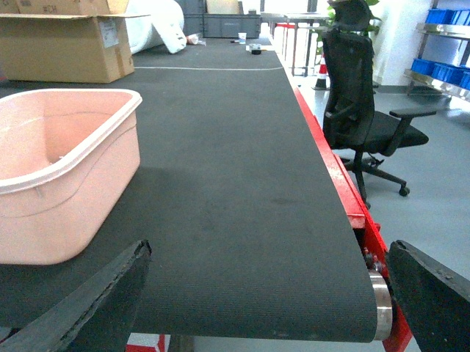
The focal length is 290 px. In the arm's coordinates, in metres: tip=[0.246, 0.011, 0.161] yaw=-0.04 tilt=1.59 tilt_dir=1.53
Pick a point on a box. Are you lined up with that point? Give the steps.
Box: pixel (67, 198)
Going straight down, the gripper lands: below the image
Error right in the image ≈ -0.208 m
Error up in the image ≈ 0.199 m
Image right, in the arm's axes = (cos(yaw), sin(yaw)) = (cos(-0.04), sin(-0.04)) = (0.999, -0.040)
Image up, in the arm's axes = (-sin(yaw), cos(yaw)) = (0.040, 0.999)
Move = error right * image right + error up * image up = -0.208 * (0.999, -0.040) + 0.199 * (0.040, 0.999) = (-0.200, 0.207) m
Goal = tip + move = (0.246, 0.011) + (-0.200, 0.207) = (0.046, 0.218) m
Distance to move = sqrt((-0.200)^2 + 0.207^2) = 0.288 m
Lined up (within 0.02 m)? 0.288 >= 0.02, so no
